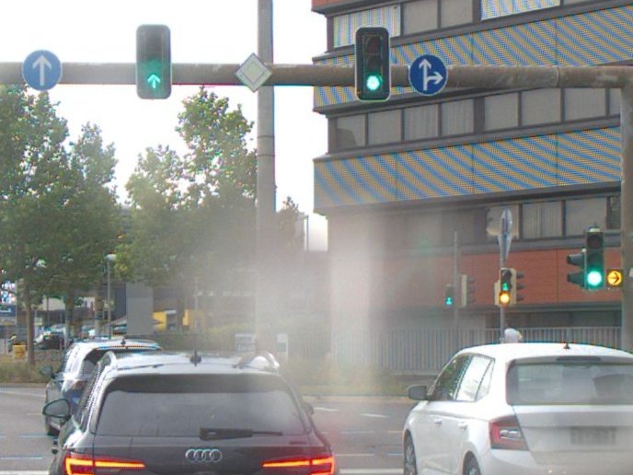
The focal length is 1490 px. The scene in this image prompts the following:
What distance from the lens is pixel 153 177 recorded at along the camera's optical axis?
153 feet

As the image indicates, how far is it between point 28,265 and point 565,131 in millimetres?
19789

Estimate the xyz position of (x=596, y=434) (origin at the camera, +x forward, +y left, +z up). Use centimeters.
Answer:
(1121, -209, -140)

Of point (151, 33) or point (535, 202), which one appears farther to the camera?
point (535, 202)

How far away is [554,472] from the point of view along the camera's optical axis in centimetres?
1117

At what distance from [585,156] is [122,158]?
16.6m

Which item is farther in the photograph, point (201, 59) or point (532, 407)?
point (201, 59)

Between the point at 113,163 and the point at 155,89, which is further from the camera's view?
the point at 113,163

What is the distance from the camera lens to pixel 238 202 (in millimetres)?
45005

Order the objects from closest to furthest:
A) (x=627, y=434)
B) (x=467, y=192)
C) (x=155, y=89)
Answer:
(x=627, y=434), (x=155, y=89), (x=467, y=192)

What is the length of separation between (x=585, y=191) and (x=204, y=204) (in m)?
14.8

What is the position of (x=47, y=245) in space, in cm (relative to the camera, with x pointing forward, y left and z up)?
(5079, 928, -25)

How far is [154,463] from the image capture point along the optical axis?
7931 millimetres

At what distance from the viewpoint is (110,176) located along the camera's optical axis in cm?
5445

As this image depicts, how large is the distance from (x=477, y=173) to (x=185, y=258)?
14.1 meters

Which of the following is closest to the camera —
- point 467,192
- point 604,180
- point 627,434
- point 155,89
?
point 627,434

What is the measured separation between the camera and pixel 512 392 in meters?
11.5

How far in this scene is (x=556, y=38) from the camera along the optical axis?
179ft

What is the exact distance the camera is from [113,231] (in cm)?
5244

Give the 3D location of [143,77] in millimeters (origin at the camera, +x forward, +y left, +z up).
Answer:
(22013, 2577, 2245)

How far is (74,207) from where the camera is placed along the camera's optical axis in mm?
52853

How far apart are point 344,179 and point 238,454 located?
174ft

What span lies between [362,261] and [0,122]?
15.7 m
